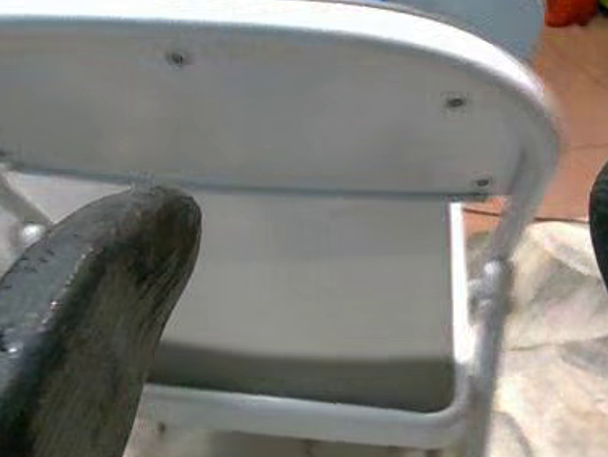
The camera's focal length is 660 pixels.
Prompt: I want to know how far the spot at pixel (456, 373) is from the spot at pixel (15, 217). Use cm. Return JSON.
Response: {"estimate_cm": 39.9}

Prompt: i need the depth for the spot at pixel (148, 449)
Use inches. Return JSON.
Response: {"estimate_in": 39.0}

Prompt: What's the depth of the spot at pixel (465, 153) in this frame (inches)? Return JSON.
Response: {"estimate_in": 15.5}

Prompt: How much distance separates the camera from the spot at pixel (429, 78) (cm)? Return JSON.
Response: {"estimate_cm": 33.6}

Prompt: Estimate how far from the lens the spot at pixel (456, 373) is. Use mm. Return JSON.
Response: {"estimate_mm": 572}

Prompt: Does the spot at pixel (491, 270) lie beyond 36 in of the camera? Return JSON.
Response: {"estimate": false}

